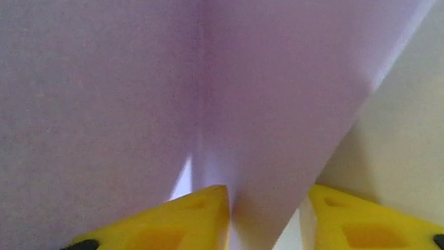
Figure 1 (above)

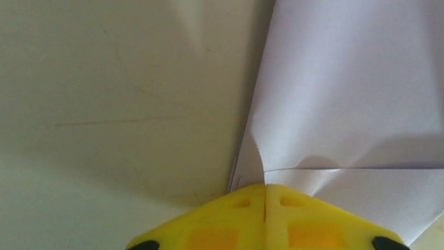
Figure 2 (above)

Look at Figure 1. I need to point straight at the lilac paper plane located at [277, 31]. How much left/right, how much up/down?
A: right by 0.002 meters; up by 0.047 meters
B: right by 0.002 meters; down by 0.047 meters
A
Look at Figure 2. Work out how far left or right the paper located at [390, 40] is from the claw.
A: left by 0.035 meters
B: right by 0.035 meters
B
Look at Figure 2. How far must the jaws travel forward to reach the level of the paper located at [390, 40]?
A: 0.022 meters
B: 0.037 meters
A
